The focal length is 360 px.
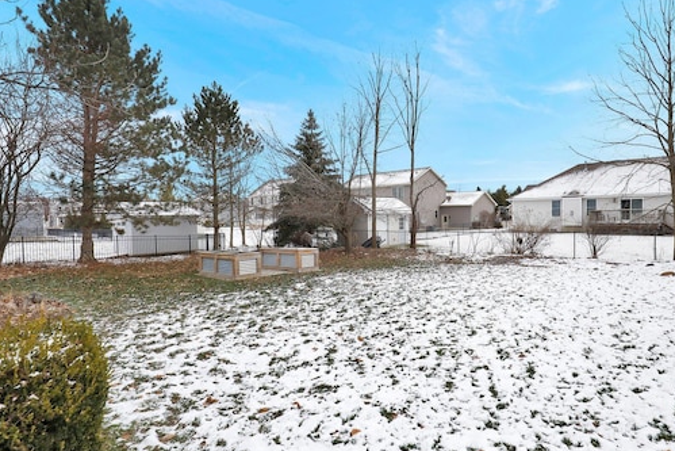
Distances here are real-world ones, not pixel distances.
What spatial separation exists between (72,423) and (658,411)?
456 centimetres

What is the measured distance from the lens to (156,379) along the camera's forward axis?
4178 mm

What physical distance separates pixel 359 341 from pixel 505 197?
44.0m

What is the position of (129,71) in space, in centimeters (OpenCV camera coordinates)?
(-721, -539, 1268)

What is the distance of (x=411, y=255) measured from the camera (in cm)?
1536

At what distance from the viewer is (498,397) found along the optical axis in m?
3.55

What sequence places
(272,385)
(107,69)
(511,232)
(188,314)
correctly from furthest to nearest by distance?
(511,232)
(107,69)
(188,314)
(272,385)

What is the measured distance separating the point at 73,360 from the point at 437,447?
2623 millimetres

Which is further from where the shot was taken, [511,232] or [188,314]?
[511,232]

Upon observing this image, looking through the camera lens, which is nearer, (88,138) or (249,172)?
(88,138)

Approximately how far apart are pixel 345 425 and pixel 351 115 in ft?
47.0

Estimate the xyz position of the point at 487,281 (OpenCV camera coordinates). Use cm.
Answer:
(386, 140, 910)

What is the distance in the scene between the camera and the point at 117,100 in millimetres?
8408

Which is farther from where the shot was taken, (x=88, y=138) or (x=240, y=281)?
(x=88, y=138)

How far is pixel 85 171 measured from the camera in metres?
13.2

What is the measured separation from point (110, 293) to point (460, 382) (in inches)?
325

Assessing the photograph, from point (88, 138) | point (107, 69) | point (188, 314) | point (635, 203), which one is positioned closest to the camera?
point (188, 314)

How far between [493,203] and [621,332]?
33970mm

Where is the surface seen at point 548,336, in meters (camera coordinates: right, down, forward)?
(2.99, 1.56, 5.01)

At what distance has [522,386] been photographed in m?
3.73

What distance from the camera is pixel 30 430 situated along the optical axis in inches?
74.4

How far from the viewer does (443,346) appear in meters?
4.85

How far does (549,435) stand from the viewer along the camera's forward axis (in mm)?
2955
